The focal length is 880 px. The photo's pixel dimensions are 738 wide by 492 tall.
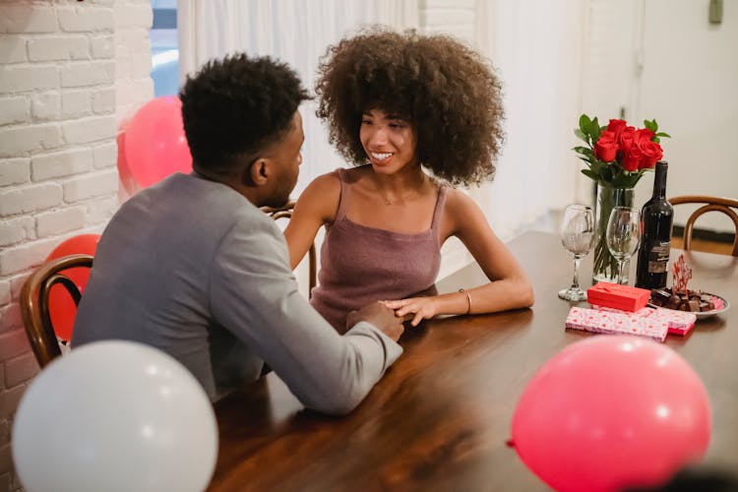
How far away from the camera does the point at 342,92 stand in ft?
6.76

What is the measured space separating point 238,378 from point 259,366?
0.17ft

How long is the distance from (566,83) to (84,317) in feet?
14.5

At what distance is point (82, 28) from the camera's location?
223cm

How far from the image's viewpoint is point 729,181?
549 cm

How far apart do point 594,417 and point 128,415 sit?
52 centimetres

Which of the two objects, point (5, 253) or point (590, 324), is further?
point (5, 253)

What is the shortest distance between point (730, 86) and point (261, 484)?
502 cm

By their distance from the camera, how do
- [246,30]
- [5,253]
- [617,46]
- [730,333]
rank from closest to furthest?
[730,333] → [5,253] → [246,30] → [617,46]

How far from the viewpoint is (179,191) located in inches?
53.9

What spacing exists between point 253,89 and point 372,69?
0.64 m

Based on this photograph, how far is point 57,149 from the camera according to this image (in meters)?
2.21

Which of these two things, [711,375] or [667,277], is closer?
[711,375]

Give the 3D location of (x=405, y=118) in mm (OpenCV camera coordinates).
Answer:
(83, -288, 1979)

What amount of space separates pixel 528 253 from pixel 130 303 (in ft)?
4.22

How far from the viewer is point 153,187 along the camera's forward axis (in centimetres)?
140

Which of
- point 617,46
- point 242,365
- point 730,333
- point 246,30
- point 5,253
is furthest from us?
point 617,46

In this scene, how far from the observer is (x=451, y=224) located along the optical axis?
2049 millimetres

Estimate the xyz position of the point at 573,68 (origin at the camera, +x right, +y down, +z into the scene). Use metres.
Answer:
(1.25, -1.09, 5.37)

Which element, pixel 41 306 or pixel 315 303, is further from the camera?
pixel 315 303

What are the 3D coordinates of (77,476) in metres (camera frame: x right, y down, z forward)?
(-0.30, 0.24, 0.91)

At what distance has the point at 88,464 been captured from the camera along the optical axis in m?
0.91

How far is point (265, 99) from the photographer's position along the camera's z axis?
1386 mm
